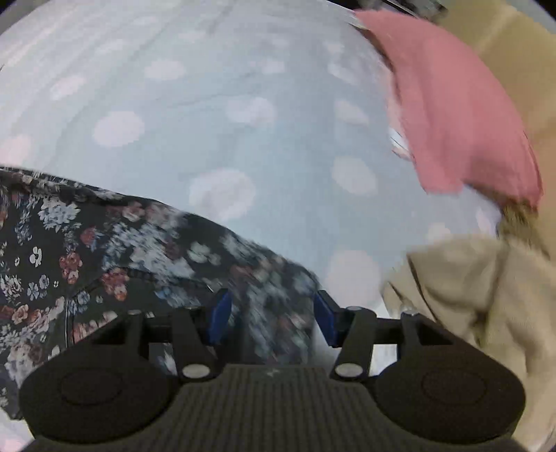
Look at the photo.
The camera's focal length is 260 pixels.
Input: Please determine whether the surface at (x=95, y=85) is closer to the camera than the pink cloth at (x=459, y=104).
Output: Yes
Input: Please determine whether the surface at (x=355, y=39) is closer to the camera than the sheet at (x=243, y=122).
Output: No
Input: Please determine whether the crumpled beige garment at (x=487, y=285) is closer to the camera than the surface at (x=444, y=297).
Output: Yes
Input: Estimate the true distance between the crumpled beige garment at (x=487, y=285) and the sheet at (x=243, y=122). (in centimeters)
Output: Around 34 cm.
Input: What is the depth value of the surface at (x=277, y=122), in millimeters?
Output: Maybe 339 mm.
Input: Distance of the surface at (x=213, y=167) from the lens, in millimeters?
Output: Approximately 282 mm.
